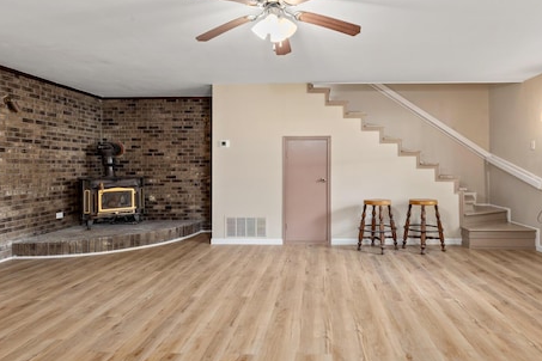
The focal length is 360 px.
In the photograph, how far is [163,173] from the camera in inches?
270

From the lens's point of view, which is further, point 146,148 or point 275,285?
point 146,148

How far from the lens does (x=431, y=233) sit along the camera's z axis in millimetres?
5437

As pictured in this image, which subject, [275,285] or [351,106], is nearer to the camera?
[275,285]

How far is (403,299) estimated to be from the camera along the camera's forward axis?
3.29 meters

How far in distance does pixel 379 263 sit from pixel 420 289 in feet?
3.34

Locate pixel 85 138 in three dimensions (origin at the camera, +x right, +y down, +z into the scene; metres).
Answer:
(-3.16, -0.75, 6.57)

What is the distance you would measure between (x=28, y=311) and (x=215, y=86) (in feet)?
12.2

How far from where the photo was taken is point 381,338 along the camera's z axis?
101 inches

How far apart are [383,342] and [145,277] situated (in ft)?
8.95

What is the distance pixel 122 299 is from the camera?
3.56 m

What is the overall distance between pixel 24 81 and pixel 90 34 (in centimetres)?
233

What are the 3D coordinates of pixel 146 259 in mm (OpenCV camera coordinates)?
(-1594, 1024, 4961)

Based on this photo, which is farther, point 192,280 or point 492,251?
point 492,251

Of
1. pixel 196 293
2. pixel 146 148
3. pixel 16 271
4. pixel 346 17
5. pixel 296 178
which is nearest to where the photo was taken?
pixel 346 17

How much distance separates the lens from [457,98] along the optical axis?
20.1ft

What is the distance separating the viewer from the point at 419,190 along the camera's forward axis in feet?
18.1

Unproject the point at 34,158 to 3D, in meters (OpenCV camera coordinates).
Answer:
(-3.32, -0.33, 5.48)

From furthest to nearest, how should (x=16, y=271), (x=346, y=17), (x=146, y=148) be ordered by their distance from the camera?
(x=146, y=148)
(x=16, y=271)
(x=346, y=17)

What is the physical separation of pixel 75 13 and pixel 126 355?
2.66 m

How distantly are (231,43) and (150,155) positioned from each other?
3720mm

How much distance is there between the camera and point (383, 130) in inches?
228

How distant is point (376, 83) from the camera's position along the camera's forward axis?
5397 mm
